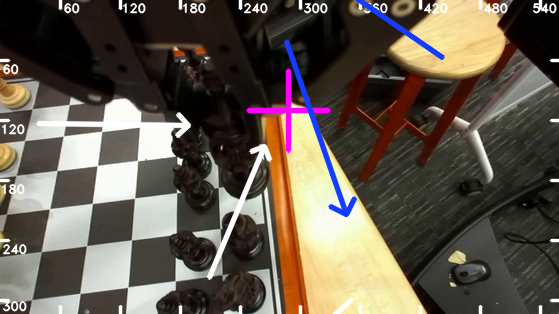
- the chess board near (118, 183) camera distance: 31.3 centimeters
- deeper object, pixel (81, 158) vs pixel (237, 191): pixel (81, 158)
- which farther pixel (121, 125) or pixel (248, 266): pixel (121, 125)
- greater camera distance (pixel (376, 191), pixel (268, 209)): pixel (376, 191)
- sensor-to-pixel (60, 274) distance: 27.7 centimeters
